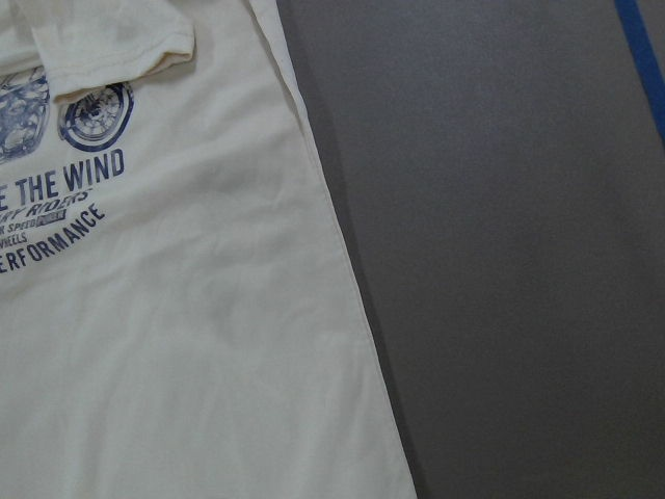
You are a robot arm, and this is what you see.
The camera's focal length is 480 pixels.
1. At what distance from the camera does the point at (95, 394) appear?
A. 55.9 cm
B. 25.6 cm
B
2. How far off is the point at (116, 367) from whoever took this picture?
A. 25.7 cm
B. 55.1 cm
A
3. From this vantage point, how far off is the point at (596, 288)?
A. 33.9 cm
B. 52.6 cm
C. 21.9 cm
C
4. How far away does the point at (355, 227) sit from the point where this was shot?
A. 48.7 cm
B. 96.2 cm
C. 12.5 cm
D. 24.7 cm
D
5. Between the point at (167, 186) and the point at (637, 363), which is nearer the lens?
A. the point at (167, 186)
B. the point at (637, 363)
B
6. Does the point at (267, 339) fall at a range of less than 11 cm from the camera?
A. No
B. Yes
A
